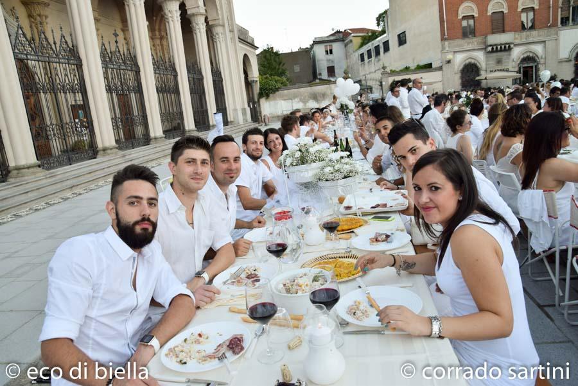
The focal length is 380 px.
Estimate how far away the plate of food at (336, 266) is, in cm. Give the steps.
Edge pixels: (301, 266), (359, 256)
Real span parallel to the image plane ≈ 32.4 cm
Span in the image = sqrt((359 - 301)^2 + (266 - 256)^2) = 59 px
Depth = focal length * real span / span in the image = 380 * 32.4 / 59 = 208.7 cm
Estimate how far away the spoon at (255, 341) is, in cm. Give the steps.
Edge pixels: (262, 324), (247, 358)
Real span parallel to the image plane ≈ 14.4 cm
Span in the image = sqrt((262 - 247)^2 + (358 - 324)^2) = 37 px
Depth = focal length * real span / span in the image = 380 * 14.4 / 37 = 147.9 cm
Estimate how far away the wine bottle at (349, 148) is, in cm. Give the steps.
Edge pixels: (345, 137), (351, 157)
Real span parallel to the image plane ≈ 31.8 cm
Span in the image = sqrt((351 - 345)^2 + (157 - 137)^2) = 21 px
Depth = focal length * real span / span in the image = 380 * 31.8 / 21 = 575.4 cm
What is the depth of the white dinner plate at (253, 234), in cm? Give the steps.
Edge pixels: (243, 237), (266, 234)
Real span parallel to the image plane ≈ 17.8 cm
Span in the image = sqrt((266 - 243)^2 + (237 - 234)^2) = 23 px
Depth = focal length * real span / span in the image = 380 * 17.8 / 23 = 294.1 cm
